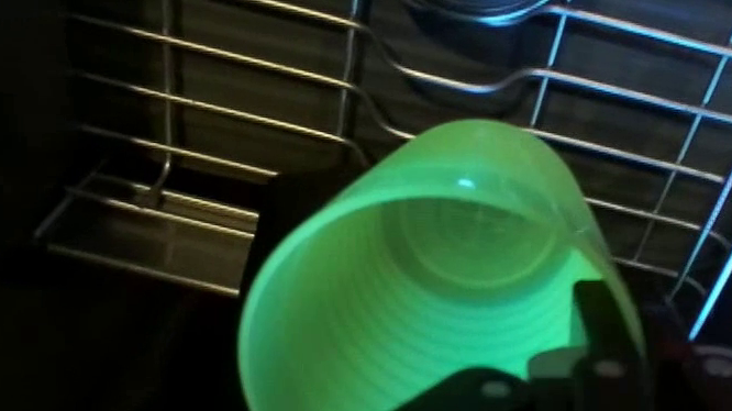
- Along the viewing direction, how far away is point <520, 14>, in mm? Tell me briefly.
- The distance from the camera to point <520, 14> is 295 mm.
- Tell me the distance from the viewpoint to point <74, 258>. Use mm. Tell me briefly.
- The camera is separated from point <74, 258> by 444 mm.
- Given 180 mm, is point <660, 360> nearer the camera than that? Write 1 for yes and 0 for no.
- 1
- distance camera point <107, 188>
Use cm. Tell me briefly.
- The distance between the lens and point <107, 188> is 43.3 cm.
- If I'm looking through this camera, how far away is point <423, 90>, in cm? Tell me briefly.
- Point <423, 90> has a depth from the camera of 38.2 cm.
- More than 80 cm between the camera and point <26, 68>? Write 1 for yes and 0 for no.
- 0
